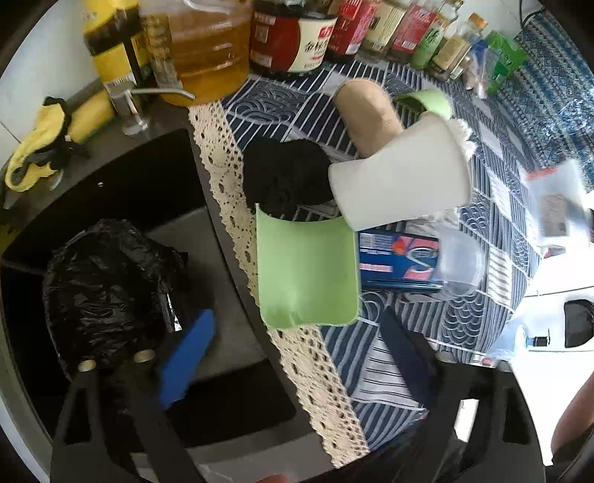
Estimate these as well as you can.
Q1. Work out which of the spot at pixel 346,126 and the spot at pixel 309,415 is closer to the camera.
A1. It's the spot at pixel 309,415.

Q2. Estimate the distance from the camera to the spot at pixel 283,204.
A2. The spot at pixel 283,204 sits about 0.166 m away.

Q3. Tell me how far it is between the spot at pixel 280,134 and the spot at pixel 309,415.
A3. Just about 0.261 m.

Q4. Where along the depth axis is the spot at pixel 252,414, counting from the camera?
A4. Roughly 0.176 m from the viewpoint.

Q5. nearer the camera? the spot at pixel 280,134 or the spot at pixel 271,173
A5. The spot at pixel 271,173.

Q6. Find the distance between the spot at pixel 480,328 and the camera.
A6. 0.203 m from the camera.

